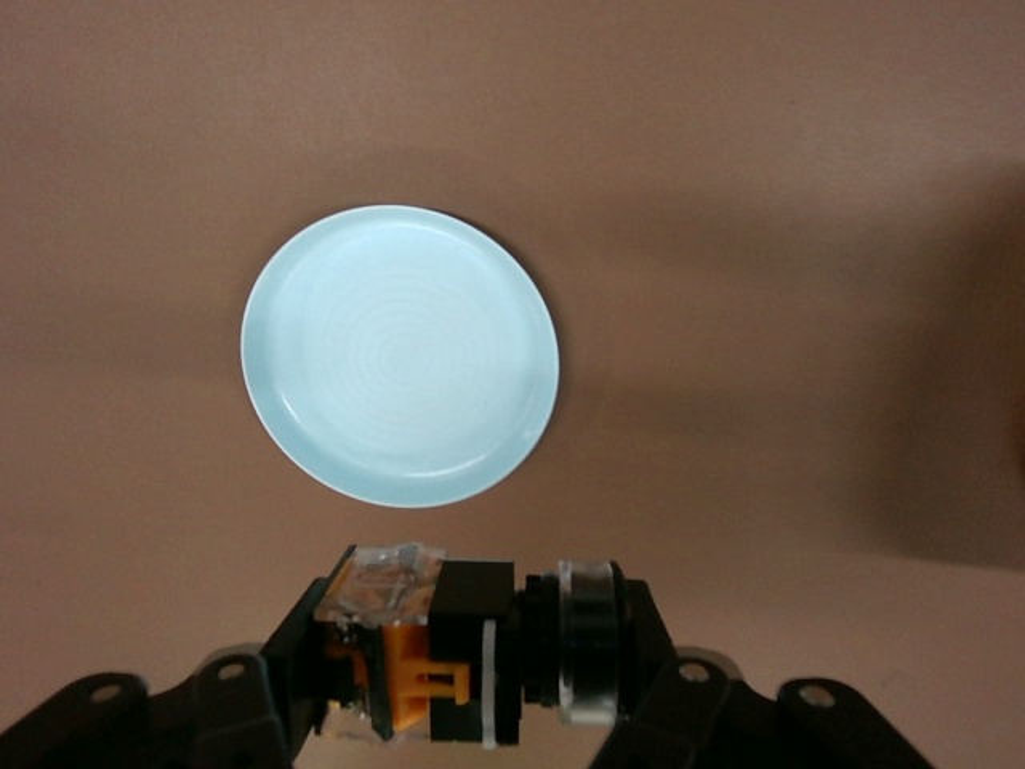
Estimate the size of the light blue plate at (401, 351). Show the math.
True size ~ 18.5 cm
Edges: (242, 356), (558, 356)
Apparent size = 558 - 242 = 316 px
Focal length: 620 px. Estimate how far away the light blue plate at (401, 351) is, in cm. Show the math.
Distance from the camera = focal length * true size / apparent size = 620 * 18.5 / 316 = 36.3 cm
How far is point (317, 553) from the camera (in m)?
0.433
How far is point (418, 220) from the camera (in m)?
0.342
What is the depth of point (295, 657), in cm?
12.3
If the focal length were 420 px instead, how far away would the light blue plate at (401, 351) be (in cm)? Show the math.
Distance from the camera = focal length * true size / apparent size = 420 * 18.5 / 316 = 24.6 cm
